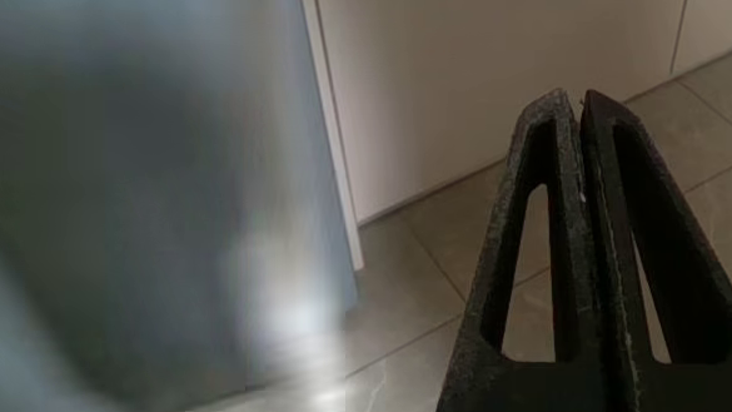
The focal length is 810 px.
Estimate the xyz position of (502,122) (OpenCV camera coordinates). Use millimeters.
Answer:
(195, -121, 1143)

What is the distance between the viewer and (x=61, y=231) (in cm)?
83.3

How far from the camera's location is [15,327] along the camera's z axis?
0.886 metres

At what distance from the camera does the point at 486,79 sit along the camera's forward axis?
1.072m

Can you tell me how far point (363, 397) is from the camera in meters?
1.076

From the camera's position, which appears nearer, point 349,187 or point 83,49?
point 83,49

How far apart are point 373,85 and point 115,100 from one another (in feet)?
1.042

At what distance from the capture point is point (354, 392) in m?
1.083

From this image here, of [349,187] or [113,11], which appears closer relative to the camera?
[113,11]

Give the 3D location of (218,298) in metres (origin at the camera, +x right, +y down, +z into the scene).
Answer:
(-0.166, 0.105, 0.996)

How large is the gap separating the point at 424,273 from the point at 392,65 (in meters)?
0.339

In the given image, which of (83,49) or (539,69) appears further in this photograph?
(539,69)

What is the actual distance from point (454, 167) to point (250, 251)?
0.339 meters

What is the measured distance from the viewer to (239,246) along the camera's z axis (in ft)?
3.133

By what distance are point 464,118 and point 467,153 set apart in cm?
6.9

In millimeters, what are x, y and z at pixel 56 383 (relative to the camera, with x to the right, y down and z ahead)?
(-329, 190, 969)

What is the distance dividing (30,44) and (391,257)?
0.623 meters

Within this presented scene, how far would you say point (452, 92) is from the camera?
3.457 feet

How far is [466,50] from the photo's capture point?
40.02 inches

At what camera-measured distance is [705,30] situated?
1.236 m

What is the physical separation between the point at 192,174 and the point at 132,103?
0.110 metres
